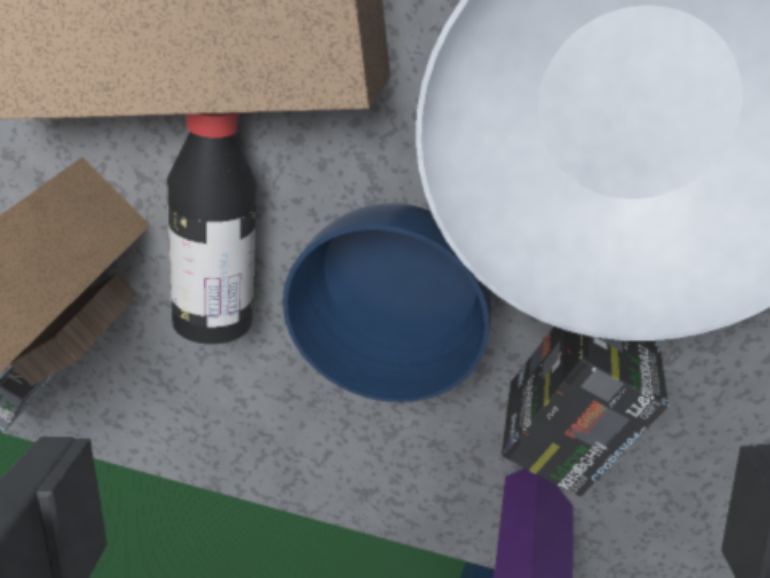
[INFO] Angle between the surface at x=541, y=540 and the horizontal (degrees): 90
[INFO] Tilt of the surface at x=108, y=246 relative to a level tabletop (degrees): 90
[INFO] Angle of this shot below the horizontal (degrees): 56
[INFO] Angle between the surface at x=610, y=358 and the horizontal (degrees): 90
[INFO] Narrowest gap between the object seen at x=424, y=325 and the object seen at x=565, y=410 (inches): 1.6
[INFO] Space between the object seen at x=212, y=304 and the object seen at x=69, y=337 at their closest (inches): 1.7
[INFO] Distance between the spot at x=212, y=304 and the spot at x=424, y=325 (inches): 5.7
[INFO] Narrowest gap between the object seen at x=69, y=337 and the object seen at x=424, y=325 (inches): 5.4
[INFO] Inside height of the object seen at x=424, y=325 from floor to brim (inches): 2.0
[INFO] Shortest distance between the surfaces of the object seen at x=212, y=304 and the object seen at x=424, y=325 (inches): 1.2
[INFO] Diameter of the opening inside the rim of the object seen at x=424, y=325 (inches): 5.0
